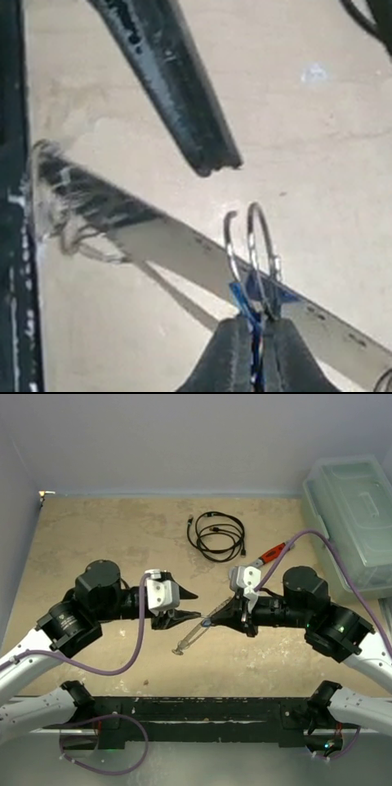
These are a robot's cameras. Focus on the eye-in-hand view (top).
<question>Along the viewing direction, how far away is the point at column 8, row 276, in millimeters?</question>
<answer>Its depth is about 457 millimeters.</answer>
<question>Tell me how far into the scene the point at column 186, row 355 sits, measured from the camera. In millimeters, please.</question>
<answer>I'd say 433 millimeters.</answer>
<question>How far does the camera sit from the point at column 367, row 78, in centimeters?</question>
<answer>It's roughly 50.1 centimeters from the lens.</answer>
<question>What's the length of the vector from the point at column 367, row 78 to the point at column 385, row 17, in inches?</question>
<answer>About 15.1 inches apart.</answer>
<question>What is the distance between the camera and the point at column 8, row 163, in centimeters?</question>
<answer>Somewhere near 48.9 centimeters.</answer>
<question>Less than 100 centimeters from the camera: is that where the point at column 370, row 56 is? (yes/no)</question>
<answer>yes</answer>
